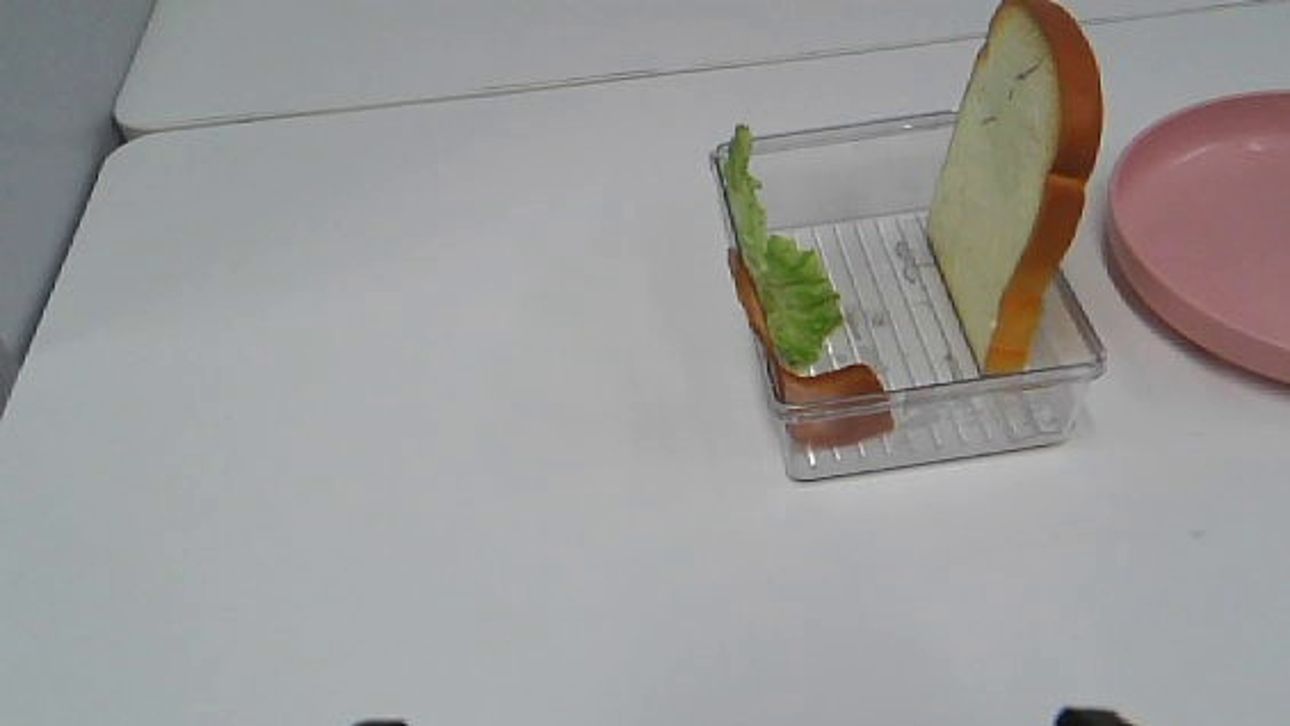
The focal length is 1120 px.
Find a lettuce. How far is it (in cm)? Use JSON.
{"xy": [800, 297], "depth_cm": 54.6}
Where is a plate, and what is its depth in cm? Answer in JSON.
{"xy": [1286, 222], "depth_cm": 56.1}
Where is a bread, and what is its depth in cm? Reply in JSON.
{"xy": [1028, 131], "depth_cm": 44.8}
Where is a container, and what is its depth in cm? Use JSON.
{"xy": [845, 188], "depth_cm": 57.7}
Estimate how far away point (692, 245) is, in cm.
58.3
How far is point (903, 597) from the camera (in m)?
0.43
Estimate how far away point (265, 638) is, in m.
0.43
